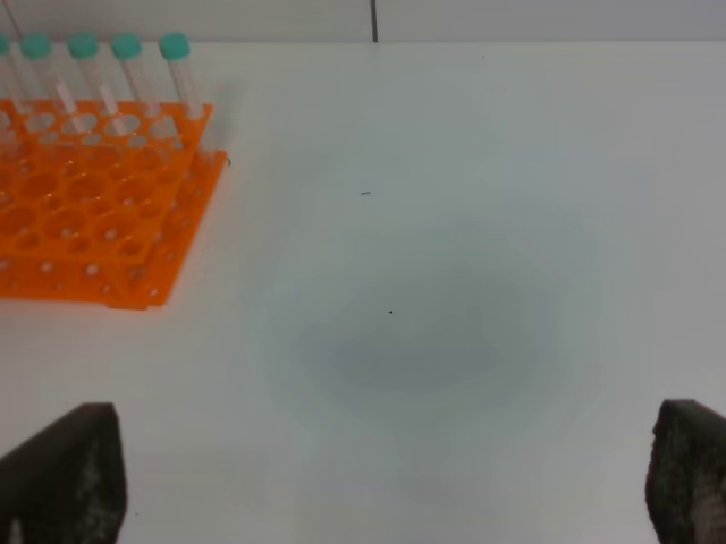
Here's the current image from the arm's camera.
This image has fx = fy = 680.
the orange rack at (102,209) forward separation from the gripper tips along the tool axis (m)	0.363
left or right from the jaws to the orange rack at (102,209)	left
